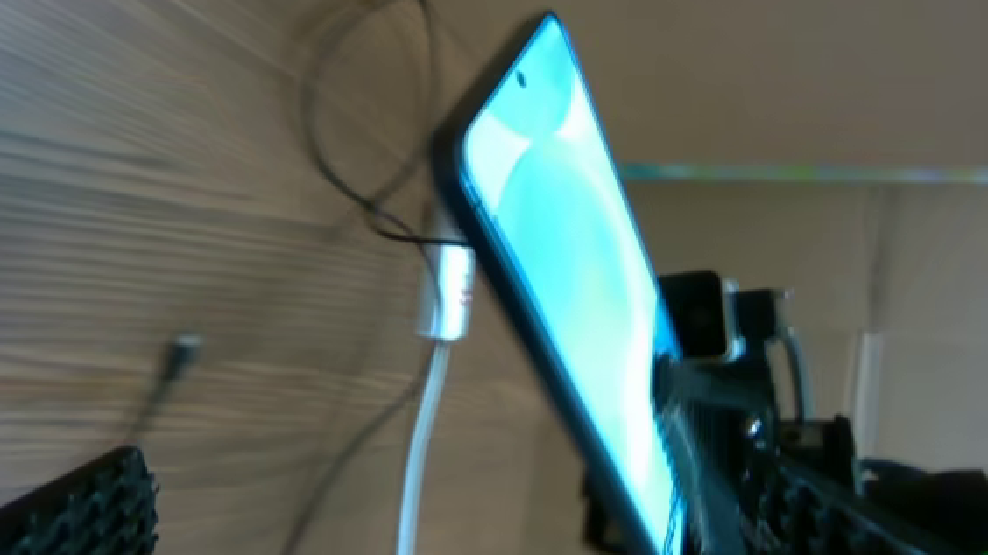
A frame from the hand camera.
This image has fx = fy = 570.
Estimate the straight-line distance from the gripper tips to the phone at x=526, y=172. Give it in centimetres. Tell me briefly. I estimate 6.1 cm.
